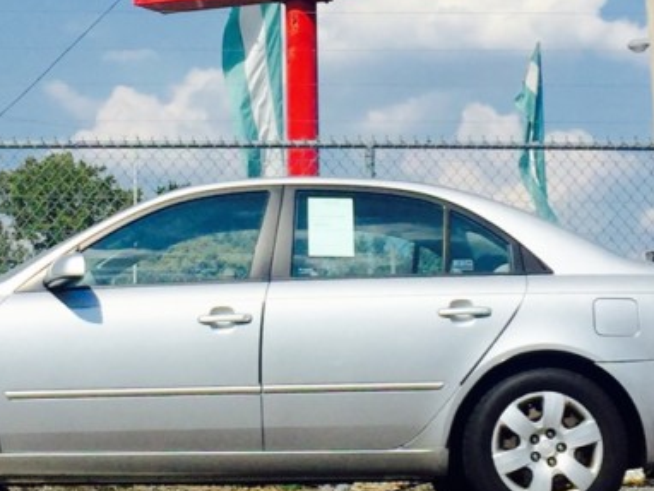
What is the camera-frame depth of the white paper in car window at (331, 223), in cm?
720.3
